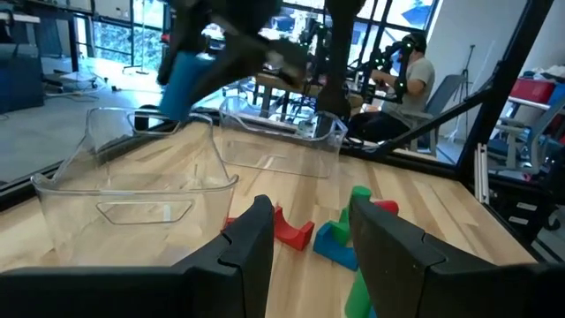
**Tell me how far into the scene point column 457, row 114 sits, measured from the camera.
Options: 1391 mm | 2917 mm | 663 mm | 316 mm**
663 mm

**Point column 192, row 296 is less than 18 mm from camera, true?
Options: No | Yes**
No

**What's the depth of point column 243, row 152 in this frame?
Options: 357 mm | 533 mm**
533 mm

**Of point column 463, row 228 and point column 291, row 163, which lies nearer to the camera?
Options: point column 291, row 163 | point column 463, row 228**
point column 463, row 228

